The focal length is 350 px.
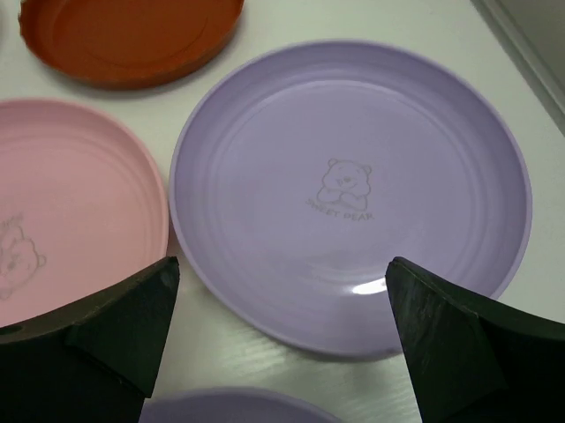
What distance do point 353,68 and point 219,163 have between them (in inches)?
4.78

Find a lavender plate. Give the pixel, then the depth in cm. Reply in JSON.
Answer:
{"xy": [353, 185], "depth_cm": 21.5}

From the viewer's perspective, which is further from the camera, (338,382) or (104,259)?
(104,259)

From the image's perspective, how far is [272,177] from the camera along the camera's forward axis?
0.217 m

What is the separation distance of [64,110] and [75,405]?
206 mm

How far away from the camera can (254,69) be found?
24.2 centimetres

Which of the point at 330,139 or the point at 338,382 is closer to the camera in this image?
the point at 338,382

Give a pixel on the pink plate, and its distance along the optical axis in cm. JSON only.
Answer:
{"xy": [71, 203], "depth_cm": 21.1}

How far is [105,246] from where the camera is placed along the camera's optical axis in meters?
0.199

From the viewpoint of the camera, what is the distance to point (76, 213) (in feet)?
0.682

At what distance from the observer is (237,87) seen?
24.1 cm

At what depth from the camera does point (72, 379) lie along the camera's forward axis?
0.075m

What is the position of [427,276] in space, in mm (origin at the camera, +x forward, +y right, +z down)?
(118, 47, 21)

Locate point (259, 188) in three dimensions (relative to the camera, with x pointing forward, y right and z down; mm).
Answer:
(214, -18, -17)

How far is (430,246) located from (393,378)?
7.4 cm

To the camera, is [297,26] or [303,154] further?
[297,26]

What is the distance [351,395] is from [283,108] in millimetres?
180

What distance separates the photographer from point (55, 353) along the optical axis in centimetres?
7.0

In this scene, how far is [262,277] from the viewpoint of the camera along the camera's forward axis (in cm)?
19.0
